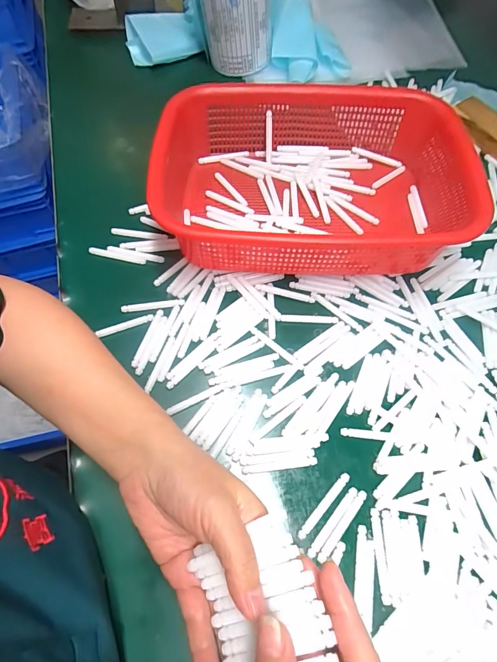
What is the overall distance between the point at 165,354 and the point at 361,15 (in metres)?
0.62

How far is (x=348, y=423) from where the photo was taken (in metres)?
0.31

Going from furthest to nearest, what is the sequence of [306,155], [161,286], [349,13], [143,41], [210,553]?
[349,13]
[143,41]
[306,155]
[161,286]
[210,553]

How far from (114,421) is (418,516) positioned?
0.757ft

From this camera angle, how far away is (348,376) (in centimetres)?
32.3

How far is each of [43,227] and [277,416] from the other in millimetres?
695

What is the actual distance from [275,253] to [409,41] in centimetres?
48.6

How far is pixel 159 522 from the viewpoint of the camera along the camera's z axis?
0.22 metres

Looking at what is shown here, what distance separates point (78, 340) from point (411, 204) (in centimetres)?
35.8

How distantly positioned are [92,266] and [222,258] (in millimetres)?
138

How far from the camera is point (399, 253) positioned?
0.36m

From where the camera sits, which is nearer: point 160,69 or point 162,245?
point 162,245

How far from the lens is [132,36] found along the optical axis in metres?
0.50

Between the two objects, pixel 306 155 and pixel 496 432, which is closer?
pixel 496 432

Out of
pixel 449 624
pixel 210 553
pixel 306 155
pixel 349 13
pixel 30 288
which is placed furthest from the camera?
pixel 349 13

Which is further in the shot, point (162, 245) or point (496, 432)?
point (162, 245)

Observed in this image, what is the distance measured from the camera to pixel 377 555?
266 millimetres

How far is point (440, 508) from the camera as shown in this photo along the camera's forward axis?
27.8cm

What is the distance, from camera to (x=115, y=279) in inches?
14.34

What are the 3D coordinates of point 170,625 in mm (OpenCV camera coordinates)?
(-53, 198, 245)

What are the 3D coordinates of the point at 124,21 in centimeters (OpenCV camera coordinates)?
(-16.8, -41.8, 49.9)

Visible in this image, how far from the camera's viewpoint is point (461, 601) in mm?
252

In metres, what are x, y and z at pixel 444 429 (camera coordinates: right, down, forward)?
(0.159, 0.081, 0.303)
